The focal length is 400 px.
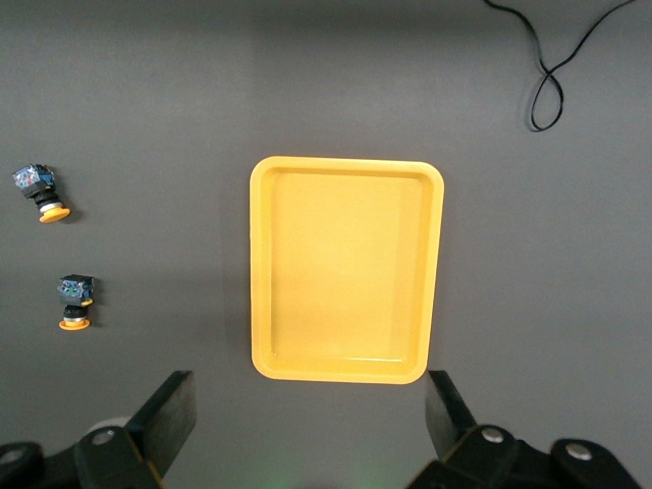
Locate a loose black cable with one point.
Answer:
(549,72)

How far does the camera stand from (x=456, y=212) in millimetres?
567

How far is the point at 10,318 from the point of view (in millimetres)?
624

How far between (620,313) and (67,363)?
87.7cm

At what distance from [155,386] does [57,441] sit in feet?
0.689

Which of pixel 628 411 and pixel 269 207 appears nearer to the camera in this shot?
pixel 269 207

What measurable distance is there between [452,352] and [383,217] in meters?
0.243

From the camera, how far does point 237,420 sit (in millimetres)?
652

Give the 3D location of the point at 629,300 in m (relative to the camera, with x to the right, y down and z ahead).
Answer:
(0.453, 0.082, 0.589)

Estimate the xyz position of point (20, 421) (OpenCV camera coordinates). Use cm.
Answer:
(-52.2, 29.7, 66.3)

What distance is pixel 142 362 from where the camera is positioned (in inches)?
24.95

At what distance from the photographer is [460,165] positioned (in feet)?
1.814

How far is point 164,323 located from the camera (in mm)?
618

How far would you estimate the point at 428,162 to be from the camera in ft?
1.815

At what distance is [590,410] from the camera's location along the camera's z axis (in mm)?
631

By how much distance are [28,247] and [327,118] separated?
49.6cm

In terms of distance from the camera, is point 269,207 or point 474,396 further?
point 474,396

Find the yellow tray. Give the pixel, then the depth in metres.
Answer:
(346, 269), 0.588 metres

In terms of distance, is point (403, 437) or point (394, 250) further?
point (403, 437)
